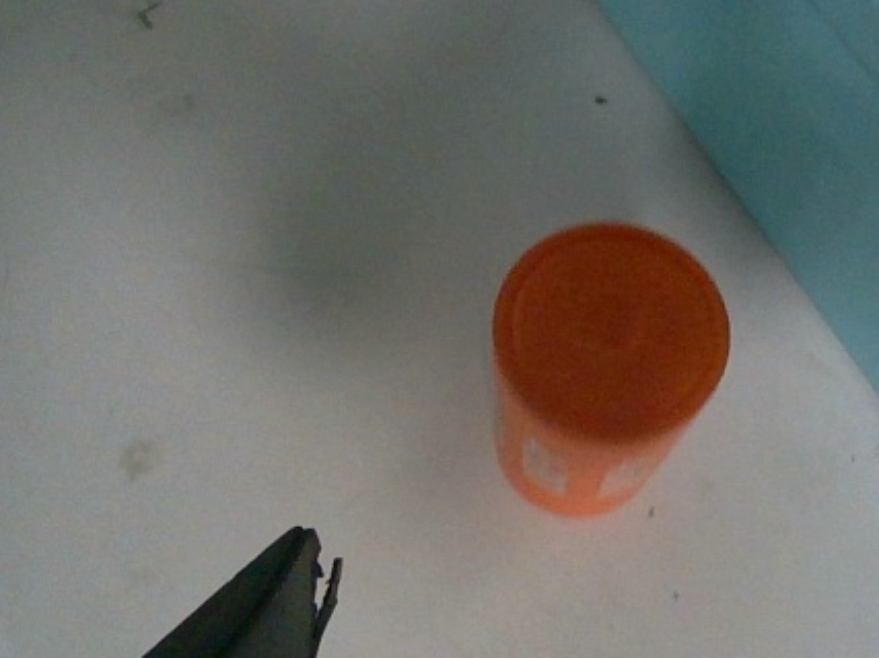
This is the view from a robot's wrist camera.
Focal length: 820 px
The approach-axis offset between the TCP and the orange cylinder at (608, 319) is 66 mm.
